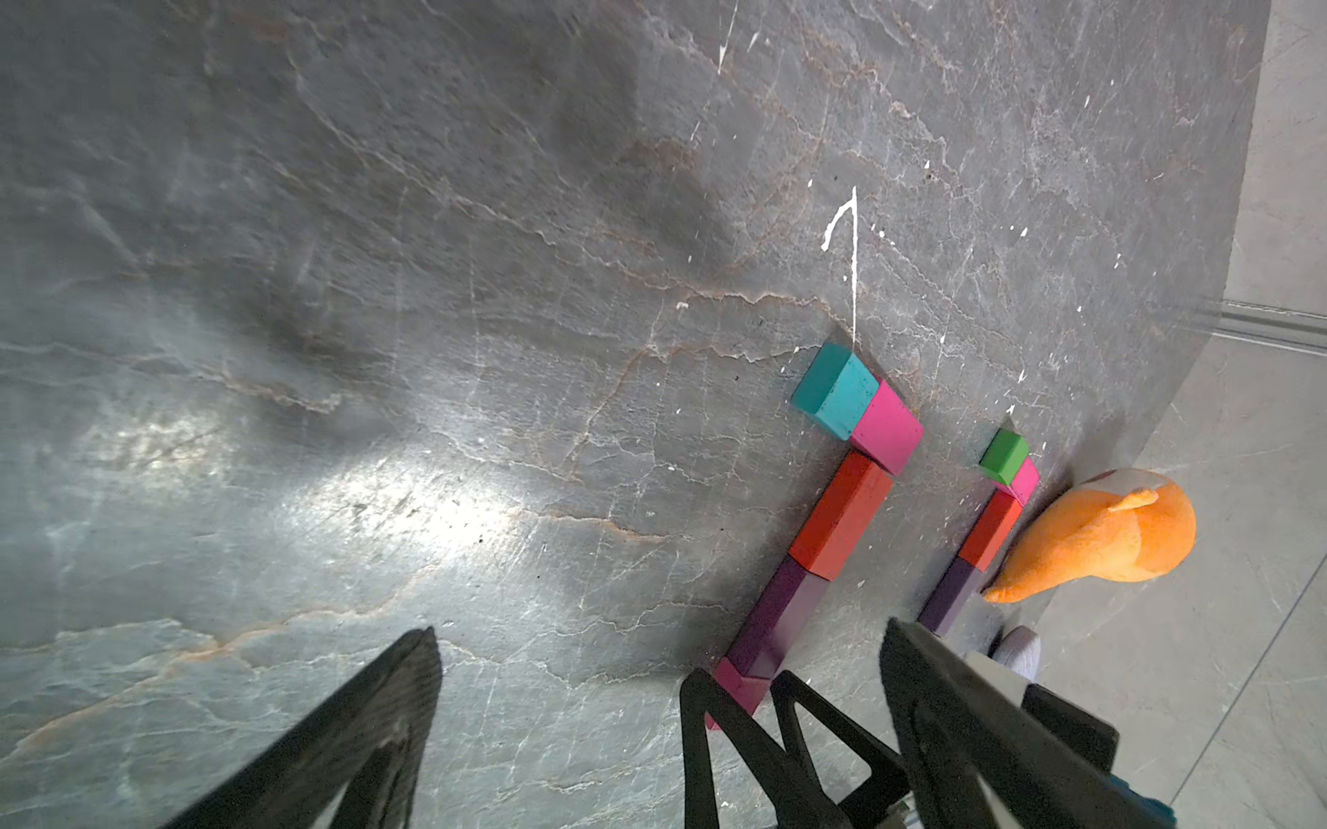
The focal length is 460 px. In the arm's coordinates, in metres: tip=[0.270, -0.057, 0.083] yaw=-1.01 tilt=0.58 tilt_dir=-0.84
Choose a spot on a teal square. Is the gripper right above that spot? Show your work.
Teal square: pixel (835, 387)
Where the gripper would land: (544, 493)
Gap right in the image ~ 0.119 m
Gap up in the image ~ 0.014 m
Image right, in the arm's axes = (cos(yaw), sin(yaw)) = (cos(-1.01), sin(-1.01)) = (0.532, -0.847)
Image up, in the arm's axes = (-sin(yaw), cos(yaw)) = (0.847, 0.532)
Move = gap right * image right + gap up * image up = 0.119 * (0.532, -0.847) + 0.014 * (0.847, 0.532) = (0.075, -0.093) m
Target = tip + move = (0.270, -0.057) + (0.075, -0.093) = (0.345, -0.150) m
Length of the move = sqrt(0.075**2 + (-0.093)**2) = 0.119 m
Lined up (within 0.02 m)? 0.119 >= 0.02, so no
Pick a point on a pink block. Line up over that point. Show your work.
Pink block: pixel (891, 427)
Where the gripper would land: (544, 493)
Gap right in the image ~ 0.164 m
Gap up in the image ~ -0.013 m, ignoring height (the point only appears above the landing spot because of the viewpoint)
Image right, in the arm's axes = (cos(yaw), sin(yaw)) = (cos(-1.01), sin(-1.01)) = (0.532, -0.847)
Image up, in the arm's axes = (-sin(yaw), cos(yaw)) = (0.847, 0.532)
Move = gap right * image right + gap up * image up = 0.164 * (0.532, -0.847) + (-0.013) * (0.847, 0.532) = (0.076, -0.146) m
Target = tip + move = (0.270, -0.057) + (0.076, -0.146) = (0.346, -0.203) m
Length of the move = sqrt(0.076**2 + (-0.146)**2) = 0.165 m
Lined up to begin with (within 0.02 m)? 0.165 >= 0.02, so no
